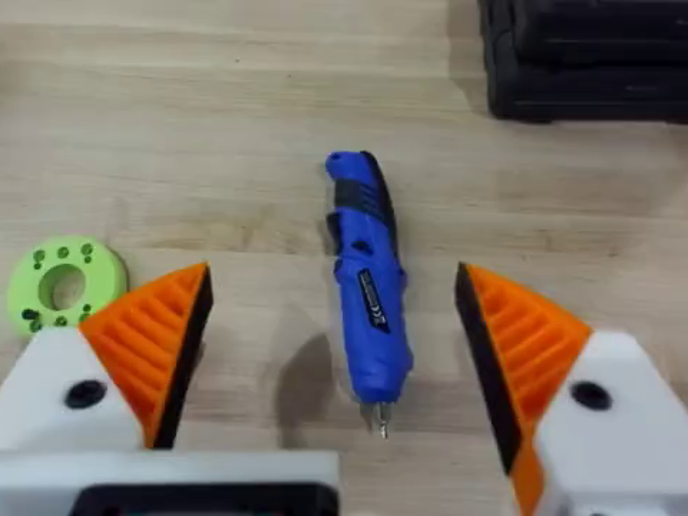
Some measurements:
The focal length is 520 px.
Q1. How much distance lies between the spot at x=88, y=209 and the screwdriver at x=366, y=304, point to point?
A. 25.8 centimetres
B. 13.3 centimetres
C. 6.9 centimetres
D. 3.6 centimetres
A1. A.

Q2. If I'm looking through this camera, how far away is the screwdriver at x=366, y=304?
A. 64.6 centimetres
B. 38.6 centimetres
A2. B.

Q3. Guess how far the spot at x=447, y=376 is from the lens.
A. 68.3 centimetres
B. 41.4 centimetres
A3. B.

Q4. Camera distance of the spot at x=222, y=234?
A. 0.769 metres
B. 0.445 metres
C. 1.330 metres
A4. B.

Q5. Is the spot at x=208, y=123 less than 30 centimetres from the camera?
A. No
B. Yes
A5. A.

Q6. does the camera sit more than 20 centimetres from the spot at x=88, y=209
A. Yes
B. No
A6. A.

